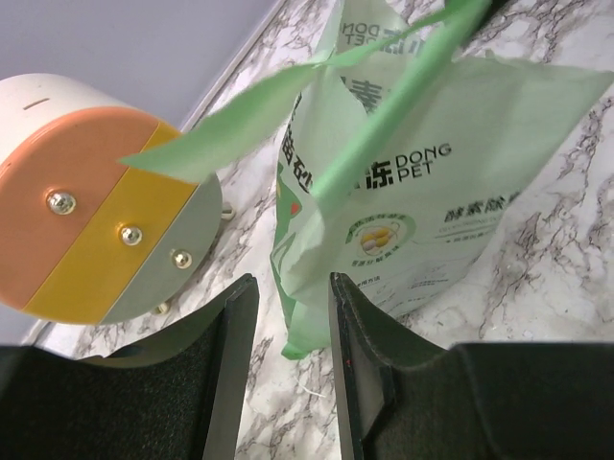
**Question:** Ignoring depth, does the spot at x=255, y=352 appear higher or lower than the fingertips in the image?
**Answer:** lower

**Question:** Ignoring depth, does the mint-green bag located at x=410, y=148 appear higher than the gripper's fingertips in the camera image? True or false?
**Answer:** true

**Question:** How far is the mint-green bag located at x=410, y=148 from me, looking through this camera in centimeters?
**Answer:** approximately 17.7cm

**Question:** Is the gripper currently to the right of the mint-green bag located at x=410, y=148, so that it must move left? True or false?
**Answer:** false

